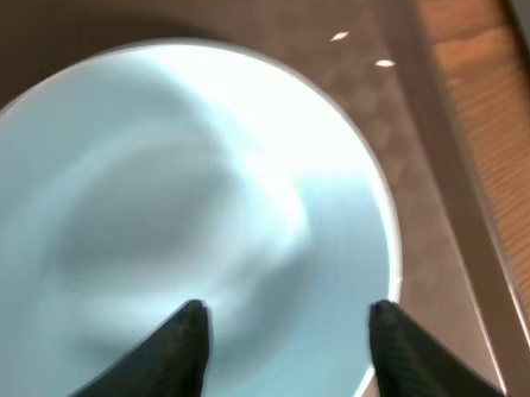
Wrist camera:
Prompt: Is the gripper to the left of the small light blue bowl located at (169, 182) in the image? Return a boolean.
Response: false

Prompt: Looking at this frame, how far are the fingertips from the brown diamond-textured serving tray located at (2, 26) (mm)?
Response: 142

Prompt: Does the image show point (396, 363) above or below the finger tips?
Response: below

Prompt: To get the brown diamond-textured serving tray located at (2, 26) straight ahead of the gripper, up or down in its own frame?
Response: up

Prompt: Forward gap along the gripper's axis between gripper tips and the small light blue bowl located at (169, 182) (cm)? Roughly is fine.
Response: 5

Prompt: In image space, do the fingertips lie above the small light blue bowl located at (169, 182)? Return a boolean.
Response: false

